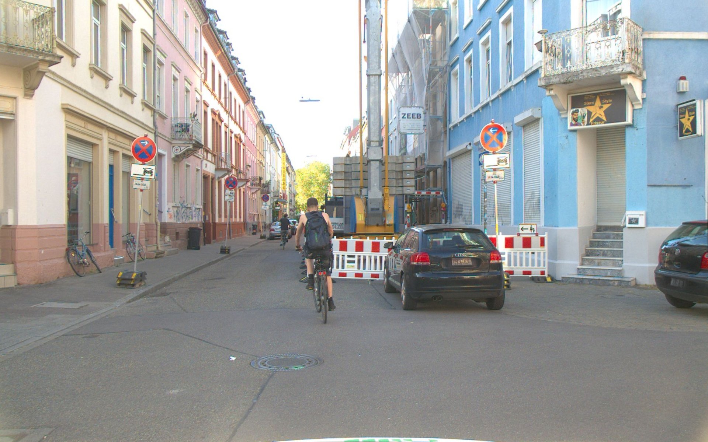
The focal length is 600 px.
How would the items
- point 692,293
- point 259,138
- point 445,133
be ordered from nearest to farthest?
point 692,293 < point 445,133 < point 259,138

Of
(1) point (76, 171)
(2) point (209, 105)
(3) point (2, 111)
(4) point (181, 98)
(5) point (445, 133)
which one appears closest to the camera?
(3) point (2, 111)

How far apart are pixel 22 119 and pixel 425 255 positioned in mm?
9321

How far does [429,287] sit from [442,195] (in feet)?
52.6

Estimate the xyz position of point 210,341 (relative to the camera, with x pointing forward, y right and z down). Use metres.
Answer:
(7.74, -1.95, 1.53)

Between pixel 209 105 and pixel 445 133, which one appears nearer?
pixel 445 133

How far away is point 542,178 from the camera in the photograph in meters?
15.0

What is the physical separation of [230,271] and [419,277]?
1028cm

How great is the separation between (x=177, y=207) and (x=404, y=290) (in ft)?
60.7

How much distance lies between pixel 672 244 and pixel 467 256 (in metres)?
3.30

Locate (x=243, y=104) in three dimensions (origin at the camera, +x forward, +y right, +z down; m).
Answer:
(52.08, -10.16, -9.42)

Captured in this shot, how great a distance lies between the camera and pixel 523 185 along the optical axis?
54.4 feet

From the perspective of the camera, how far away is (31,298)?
11.8m

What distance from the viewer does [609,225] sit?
1434cm

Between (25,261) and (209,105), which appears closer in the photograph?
(25,261)

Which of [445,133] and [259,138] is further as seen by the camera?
[259,138]

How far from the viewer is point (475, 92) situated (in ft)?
70.2

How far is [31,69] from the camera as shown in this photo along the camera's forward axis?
12.6 m

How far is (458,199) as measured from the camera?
23960 millimetres

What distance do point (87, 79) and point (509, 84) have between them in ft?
39.0

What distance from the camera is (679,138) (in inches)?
504

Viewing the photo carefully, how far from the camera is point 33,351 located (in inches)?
294

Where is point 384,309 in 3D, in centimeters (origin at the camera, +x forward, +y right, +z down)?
(1047, 43, 154)
